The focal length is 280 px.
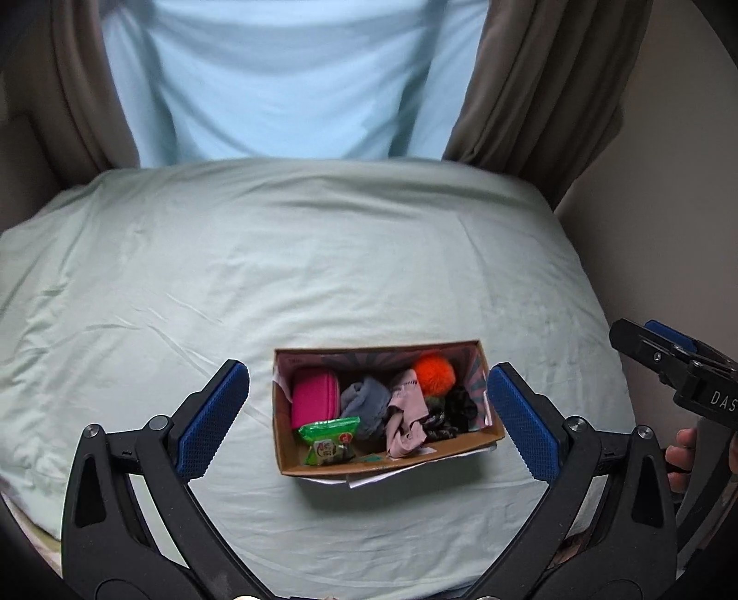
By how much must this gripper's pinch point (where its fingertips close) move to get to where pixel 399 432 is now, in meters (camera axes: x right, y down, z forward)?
(0.043, 0.166, 0.229)

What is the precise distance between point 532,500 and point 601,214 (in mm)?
895

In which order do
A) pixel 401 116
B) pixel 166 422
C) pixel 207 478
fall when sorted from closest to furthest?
pixel 166 422
pixel 207 478
pixel 401 116

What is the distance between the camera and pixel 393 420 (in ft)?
1.197

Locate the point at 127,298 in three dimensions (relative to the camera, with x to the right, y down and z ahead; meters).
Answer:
(-0.516, 0.023, 0.446)

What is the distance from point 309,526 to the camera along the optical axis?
29.8 cm

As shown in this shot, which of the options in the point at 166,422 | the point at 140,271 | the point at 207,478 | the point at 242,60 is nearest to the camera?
the point at 166,422

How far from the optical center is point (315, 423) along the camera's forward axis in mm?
311

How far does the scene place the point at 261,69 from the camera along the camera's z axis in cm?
60.4

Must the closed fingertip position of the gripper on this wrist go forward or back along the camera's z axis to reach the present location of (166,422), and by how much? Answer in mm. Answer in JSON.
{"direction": "back", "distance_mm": 64}

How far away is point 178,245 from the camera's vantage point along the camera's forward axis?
1.782 ft

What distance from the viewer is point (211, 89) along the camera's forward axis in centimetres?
61.2

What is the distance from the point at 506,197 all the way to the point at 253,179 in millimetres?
736

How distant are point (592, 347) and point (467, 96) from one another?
76.7cm

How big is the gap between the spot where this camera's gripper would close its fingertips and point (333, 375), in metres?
0.286

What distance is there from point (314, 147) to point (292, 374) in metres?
0.751

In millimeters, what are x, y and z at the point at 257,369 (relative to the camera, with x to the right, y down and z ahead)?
(-181, 134, 429)

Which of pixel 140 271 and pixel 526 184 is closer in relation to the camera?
pixel 140 271

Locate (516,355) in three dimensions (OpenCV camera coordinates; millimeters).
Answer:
(304, 137, 514)

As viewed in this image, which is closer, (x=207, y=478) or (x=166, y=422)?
(x=166, y=422)

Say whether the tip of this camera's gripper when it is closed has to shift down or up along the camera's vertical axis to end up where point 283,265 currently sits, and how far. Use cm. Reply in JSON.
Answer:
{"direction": "up", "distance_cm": 8.1}

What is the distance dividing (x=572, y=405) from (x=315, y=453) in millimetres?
527

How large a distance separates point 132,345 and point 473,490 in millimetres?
663

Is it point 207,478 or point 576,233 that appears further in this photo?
point 576,233

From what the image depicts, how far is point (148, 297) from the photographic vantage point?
1.506ft

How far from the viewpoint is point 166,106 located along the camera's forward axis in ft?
1.979

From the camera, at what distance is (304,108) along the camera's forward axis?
73.5 cm
